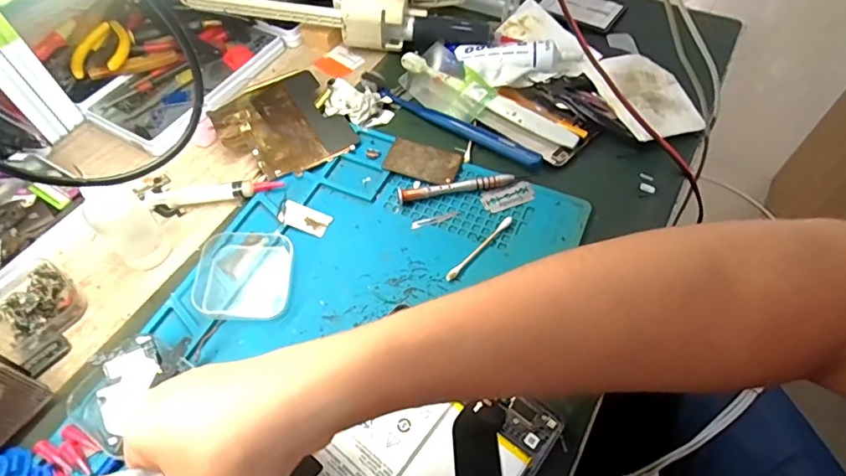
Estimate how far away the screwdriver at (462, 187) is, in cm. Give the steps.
Edges: (398, 197), (527, 177)
Actual span across the view ≈ 10.4 cm
Apparent span = √((527 − 398)² + (197 − 177)²) = 131 px
Focal length ≈ 500 px
Distance = focal length × actual span / apparent span = 500 × 10.4 / 131 = 39.7 cm
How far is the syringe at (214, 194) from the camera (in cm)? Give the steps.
Edges: (144, 202), (284, 184)
Actual span across the view ≈ 11.3 cm
Apparent span = √((284 − 144)² + (202 − 184)²) = 141 px
Distance = focal length × actual span / apparent span = 500 × 11.3 / 141 = 40.1 cm
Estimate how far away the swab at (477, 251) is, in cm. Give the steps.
Edges: (446, 280), (511, 216)
Actual span across the view ≈ 6.7 cm
Apparent span = √((511 − 446)² + (280 − 216)²) = 91 px
Distance = focal length × actual span / apparent span = 500 × 6.7 / 91 = 36.8 cm
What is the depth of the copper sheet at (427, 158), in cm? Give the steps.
Edges: (387, 152), (458, 171)
Actual span across the view ≈ 6.1 cm
Apparent span = √((458 − 387)² + (171 − 152)²) = 73 px
Distance = focal length × actual span / apparent span = 500 × 6.1 / 73 = 41.8 cm
